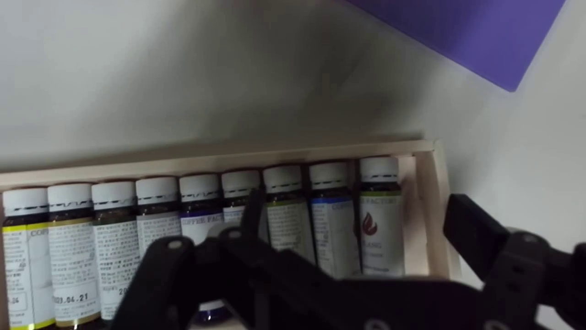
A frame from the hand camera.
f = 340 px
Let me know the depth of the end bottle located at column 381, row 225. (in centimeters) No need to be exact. approx. 18 centimeters
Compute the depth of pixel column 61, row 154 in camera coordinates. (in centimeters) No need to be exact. approx. 21 centimeters
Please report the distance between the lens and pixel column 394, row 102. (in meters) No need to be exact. approx. 0.21 meters
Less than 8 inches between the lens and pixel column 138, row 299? yes
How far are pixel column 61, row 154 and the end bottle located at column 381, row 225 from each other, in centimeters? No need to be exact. approx. 20 centimeters
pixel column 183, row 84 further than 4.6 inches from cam yes
